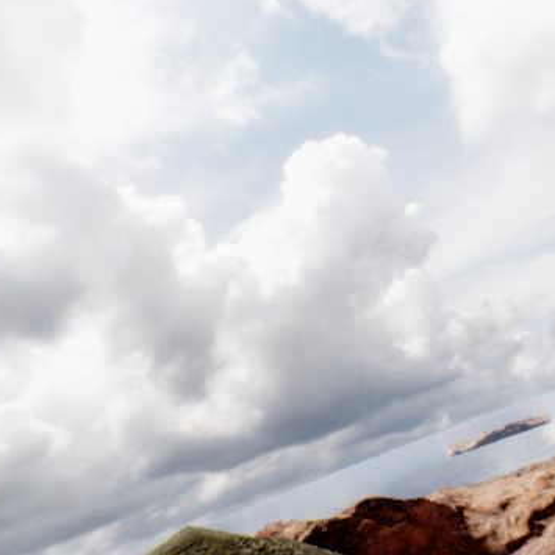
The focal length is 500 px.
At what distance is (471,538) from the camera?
49.2m

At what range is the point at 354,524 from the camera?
45.3 metres

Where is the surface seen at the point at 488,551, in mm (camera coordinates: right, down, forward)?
(20903, 26898, 47117)

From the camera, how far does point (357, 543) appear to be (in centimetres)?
4376

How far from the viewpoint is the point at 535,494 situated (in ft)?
185

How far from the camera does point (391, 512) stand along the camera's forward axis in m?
47.5

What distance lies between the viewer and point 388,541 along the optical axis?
44.5 meters

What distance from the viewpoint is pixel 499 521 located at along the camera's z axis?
53242 mm

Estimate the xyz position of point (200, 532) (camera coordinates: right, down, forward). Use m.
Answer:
(-5.25, 18.81, 37.74)

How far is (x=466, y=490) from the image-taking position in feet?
232

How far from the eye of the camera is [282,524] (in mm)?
55512
